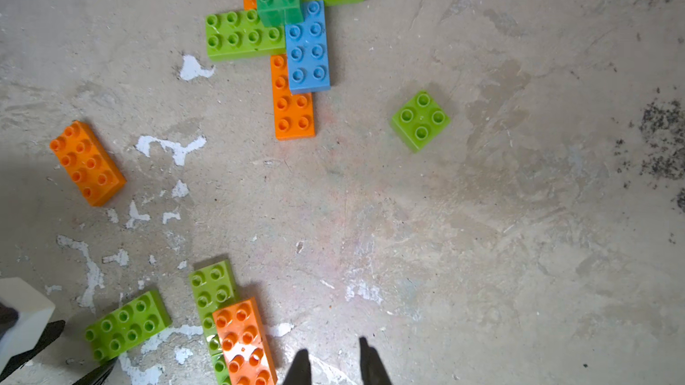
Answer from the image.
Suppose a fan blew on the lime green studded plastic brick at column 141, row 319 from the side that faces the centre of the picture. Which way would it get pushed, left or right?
left
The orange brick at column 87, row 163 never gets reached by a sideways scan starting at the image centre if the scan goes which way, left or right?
right
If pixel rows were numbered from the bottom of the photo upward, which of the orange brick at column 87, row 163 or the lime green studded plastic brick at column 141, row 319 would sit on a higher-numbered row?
the orange brick
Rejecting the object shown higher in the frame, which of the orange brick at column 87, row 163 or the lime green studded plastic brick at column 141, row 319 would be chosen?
the lime green studded plastic brick
